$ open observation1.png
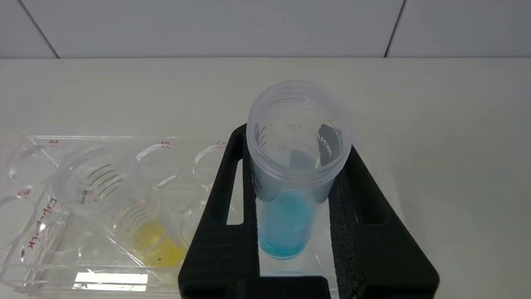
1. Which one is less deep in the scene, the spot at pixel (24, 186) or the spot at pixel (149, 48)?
The spot at pixel (24, 186) sits closer.
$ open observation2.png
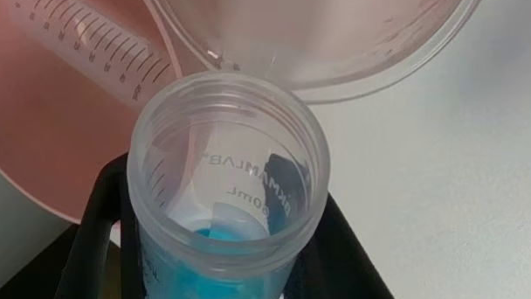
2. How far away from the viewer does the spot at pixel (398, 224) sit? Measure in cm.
It's roughly 28.3 cm from the lens.
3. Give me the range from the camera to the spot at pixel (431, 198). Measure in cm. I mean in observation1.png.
That's 25.1 cm.
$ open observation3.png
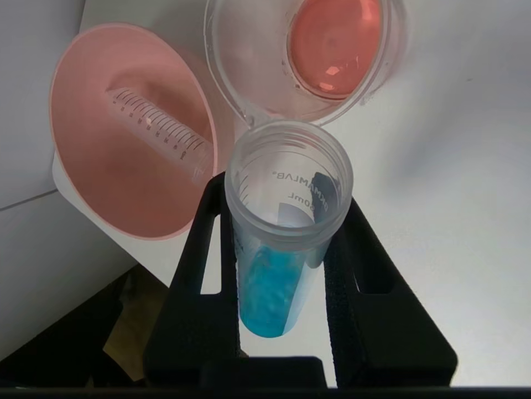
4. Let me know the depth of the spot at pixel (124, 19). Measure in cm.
Around 29.9 cm.
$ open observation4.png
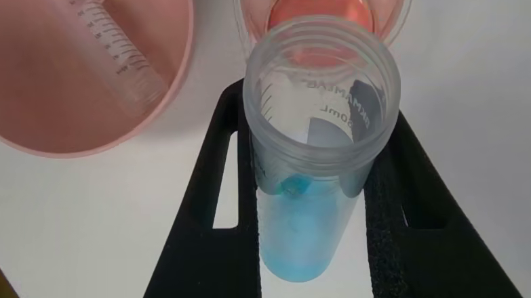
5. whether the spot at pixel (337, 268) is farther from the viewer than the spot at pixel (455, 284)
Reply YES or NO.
YES.
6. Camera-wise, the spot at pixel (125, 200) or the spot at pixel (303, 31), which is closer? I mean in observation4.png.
Pretty sure it's the spot at pixel (303, 31).
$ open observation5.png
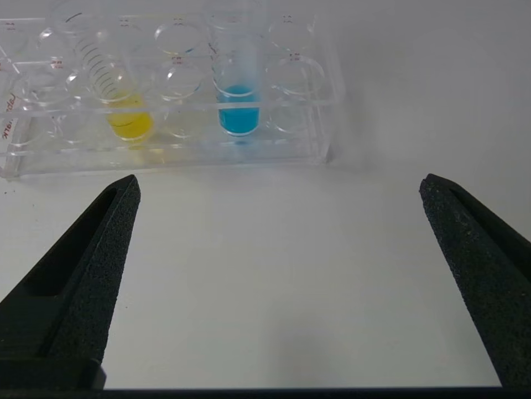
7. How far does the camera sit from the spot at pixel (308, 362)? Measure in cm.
That's 22.0 cm.
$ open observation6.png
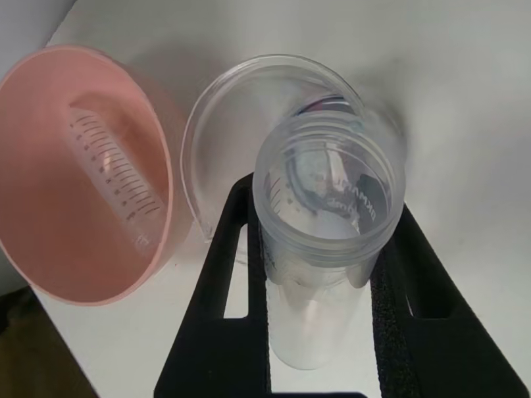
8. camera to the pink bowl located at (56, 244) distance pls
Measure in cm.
That's 29.3 cm.
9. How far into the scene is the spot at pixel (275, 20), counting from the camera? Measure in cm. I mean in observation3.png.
Its depth is about 25.1 cm.
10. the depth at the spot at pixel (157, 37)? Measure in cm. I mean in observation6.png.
Roughly 30.1 cm.
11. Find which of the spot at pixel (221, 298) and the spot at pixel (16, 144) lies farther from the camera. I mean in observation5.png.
I think the spot at pixel (16, 144).
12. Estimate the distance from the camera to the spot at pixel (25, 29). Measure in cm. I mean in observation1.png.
33.1 cm, roughly.
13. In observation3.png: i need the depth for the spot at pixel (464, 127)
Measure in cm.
The depth is 23.0 cm.
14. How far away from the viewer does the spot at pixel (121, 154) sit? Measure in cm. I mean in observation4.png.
32.3 cm, roughly.
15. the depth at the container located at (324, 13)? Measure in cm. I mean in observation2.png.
24.7 cm.
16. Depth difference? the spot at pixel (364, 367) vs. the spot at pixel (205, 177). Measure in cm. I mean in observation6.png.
9.3 cm farther.
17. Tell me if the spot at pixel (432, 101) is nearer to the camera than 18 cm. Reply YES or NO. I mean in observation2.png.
NO.
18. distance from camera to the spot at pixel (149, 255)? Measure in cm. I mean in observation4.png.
Estimated at 32.6 cm.
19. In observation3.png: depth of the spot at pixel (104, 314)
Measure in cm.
109.6 cm or so.
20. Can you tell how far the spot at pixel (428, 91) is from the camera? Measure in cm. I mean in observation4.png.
Approximately 29.3 cm.
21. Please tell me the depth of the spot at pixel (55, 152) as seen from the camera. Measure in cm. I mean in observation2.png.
Approximately 28.3 cm.
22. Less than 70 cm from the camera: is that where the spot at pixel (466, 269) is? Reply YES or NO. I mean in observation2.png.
YES.
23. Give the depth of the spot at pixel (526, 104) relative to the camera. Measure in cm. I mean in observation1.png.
That's 31.7 cm.
